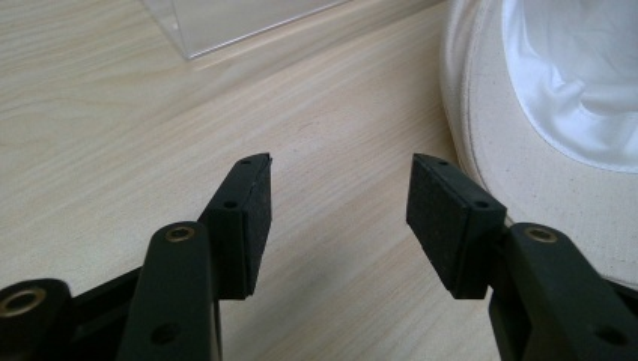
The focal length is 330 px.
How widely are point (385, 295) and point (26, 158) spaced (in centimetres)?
16.6

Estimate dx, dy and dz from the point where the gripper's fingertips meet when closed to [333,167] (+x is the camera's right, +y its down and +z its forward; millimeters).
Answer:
(2, -2, 51)

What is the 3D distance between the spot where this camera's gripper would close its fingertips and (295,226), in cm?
4.6

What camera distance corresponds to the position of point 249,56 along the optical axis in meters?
0.19

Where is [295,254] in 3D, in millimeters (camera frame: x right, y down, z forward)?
(-10, 31, 137)

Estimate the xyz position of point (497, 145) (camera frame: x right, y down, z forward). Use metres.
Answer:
(0.087, -0.017, 0.158)

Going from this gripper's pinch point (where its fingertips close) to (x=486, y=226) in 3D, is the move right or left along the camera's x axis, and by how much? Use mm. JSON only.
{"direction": "right", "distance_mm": 33}

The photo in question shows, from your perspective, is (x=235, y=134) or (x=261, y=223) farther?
(x=235, y=134)

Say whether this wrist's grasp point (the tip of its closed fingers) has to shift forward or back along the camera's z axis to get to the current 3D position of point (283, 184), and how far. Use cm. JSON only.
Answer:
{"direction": "forward", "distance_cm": 4.4}

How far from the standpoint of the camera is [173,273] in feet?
0.20

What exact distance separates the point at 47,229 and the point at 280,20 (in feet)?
0.52

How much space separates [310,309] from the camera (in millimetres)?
128

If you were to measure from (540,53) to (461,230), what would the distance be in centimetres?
17.1

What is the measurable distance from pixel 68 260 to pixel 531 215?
0.20 m

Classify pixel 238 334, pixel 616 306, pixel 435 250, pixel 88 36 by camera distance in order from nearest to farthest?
pixel 616 306
pixel 435 250
pixel 238 334
pixel 88 36

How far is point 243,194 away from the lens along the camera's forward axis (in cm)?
8.1

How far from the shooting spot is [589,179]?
161 millimetres

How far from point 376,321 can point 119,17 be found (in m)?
0.21

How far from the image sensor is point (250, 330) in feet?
0.40

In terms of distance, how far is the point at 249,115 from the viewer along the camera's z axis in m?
0.17

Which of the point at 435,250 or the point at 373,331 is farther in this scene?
the point at 373,331

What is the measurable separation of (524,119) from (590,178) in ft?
0.14

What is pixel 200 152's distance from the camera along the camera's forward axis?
0.504ft

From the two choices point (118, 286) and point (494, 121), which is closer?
point (118, 286)

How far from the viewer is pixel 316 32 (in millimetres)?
202

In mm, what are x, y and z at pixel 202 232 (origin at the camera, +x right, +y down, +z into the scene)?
(-26, 11, 72)

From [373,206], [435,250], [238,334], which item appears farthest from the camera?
[373,206]
